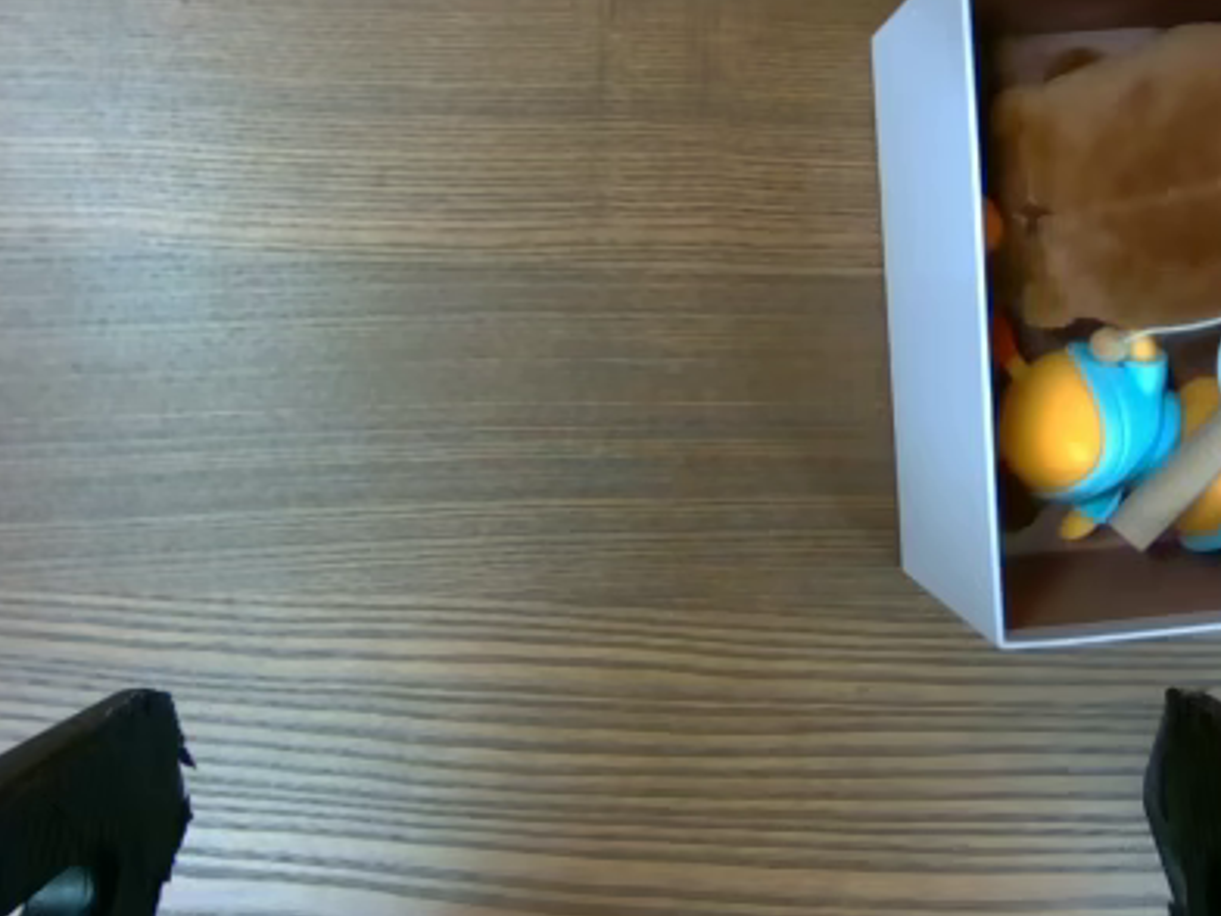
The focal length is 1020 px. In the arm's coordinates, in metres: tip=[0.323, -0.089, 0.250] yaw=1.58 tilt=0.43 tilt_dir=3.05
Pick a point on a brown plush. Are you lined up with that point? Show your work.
Brown plush: pixel (1163, 151)
Going straight down, the gripper lands at: (633, 455)
Gap right in the image ≈ 0.148 m
Gap up in the image ≈ 0.095 m
Image right, in the arm's axes = (cos(yaw), sin(yaw)) = (cos(1.58), sin(1.58)) = (-0.009, 1.000)
Image up, in the arm's axes = (-sin(yaw), cos(yaw)) = (-1.000, -0.009)
Move = gap right · image right + gap up · image up = 0.148 · (-0.009, 1.000) + 0.095 · (-1.000, -0.009) = (-0.096, 0.147) m
Target = tip + move = (0.323, -0.089) + (-0.096, 0.147) = (0.227, 0.058) m
Distance to move = √((-0.096)² + 0.147²) = 0.176 m
Lined up (within 0.02 m)? 0.176 ≥ 0.02, so no
